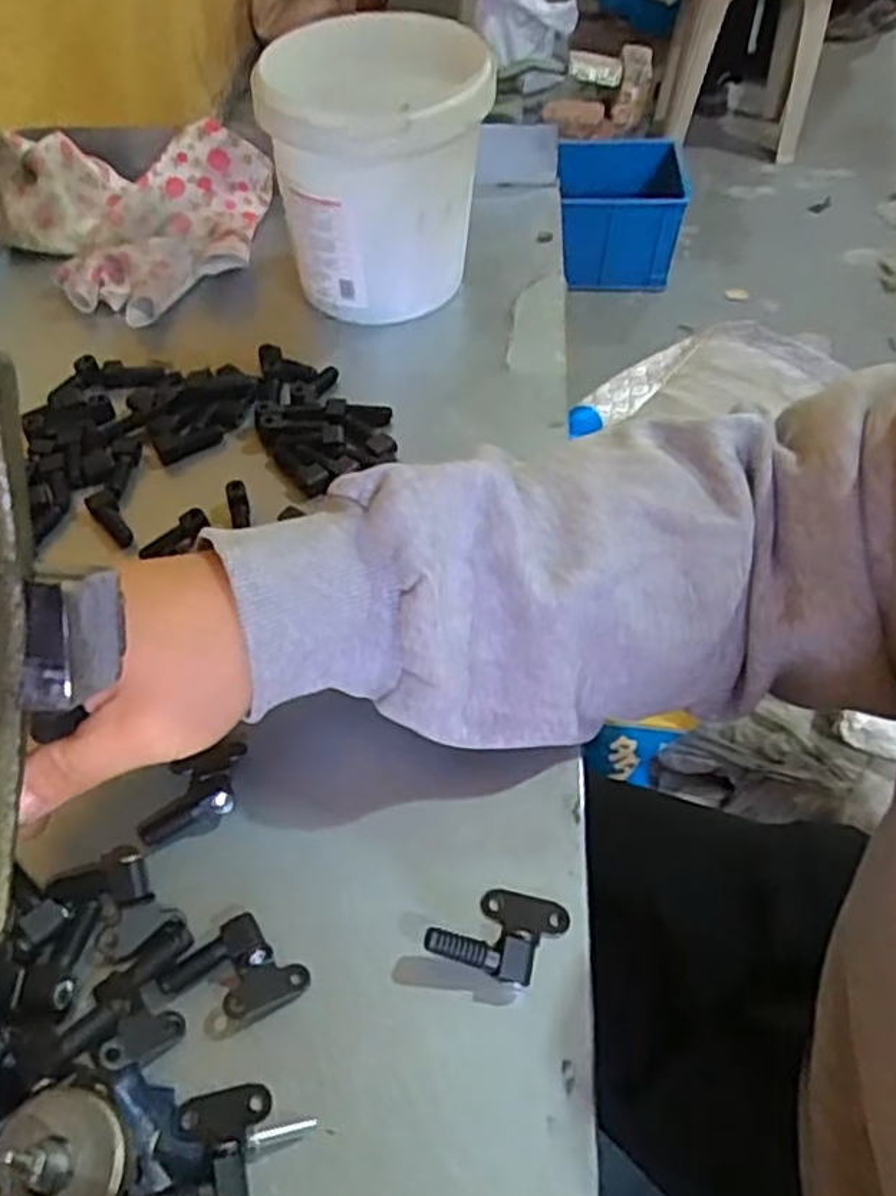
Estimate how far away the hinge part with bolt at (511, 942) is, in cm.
28.0
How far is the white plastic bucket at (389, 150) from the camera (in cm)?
48.5
